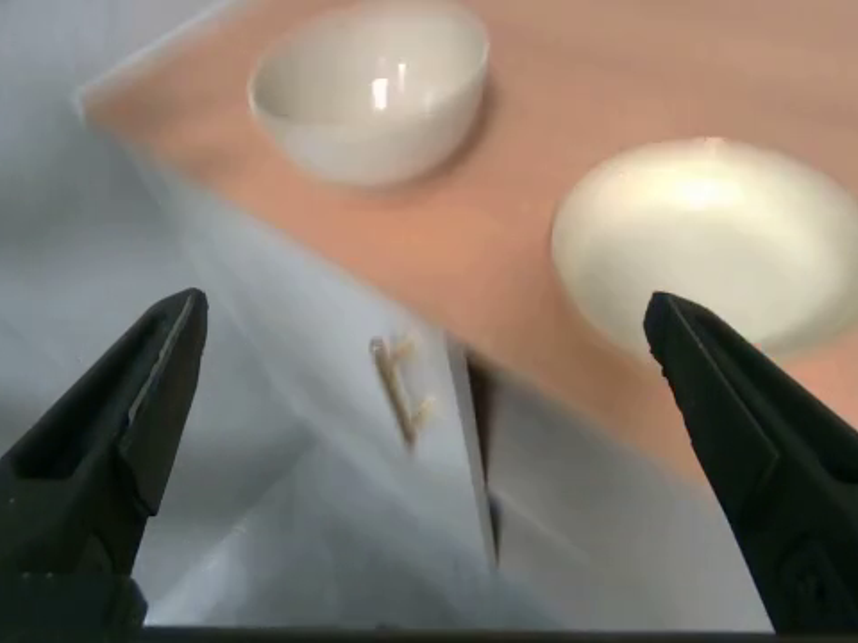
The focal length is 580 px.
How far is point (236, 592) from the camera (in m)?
1.054
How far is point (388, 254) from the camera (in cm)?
36.3
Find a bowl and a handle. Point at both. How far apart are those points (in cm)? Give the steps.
Bowl: pixel (367, 83), depth: about 44.9 cm
Handle: pixel (386, 356), depth: about 44.5 cm
Gap in the image plane: about 21.2 cm
Depth gap = 44.9 - 44.5 = 0.4 cm
Total distance = sqrt(gap in the image plane^2 + depth gap^2) = sqrt(21.2^2 + 0.4^2) = 21.2 cm
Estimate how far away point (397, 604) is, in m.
0.942
